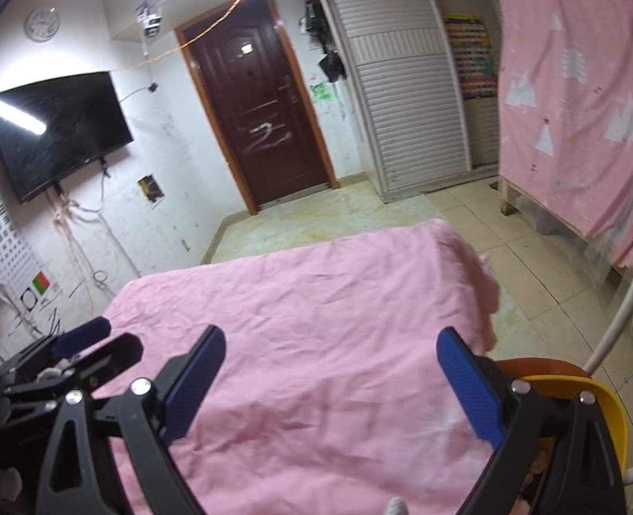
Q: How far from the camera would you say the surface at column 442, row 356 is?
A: 10.3cm
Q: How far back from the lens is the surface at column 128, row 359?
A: 11.6cm
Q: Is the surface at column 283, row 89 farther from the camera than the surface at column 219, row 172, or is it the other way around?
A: the surface at column 219, row 172
